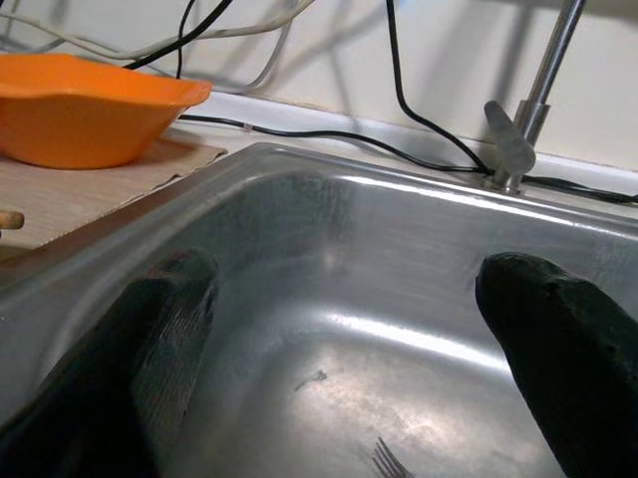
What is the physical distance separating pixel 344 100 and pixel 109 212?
331 millimetres

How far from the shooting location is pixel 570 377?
0.069 meters

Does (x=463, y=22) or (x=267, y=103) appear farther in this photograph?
(x=267, y=103)

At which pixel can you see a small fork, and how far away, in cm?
[390,460], 31.4 cm

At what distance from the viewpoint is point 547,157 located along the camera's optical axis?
45.5 centimetres

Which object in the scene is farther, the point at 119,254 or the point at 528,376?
the point at 119,254

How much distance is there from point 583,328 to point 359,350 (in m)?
0.377

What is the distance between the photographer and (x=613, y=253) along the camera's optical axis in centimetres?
37.2

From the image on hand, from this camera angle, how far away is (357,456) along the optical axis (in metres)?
0.314

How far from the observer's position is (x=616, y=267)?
375mm

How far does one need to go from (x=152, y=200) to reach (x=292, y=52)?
0.299 meters

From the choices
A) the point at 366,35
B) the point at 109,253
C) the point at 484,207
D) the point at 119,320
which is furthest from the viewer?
the point at 366,35

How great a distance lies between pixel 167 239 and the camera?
8.85 inches

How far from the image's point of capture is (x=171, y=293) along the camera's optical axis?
0.236 ft

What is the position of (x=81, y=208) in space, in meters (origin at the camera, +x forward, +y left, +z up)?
(0.224, 0.134, 0.015)

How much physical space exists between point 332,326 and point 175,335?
1.236 ft

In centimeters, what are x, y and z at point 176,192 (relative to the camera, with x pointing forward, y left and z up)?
(27.4, 9.8, 2.9)

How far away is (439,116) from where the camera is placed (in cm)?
46.7
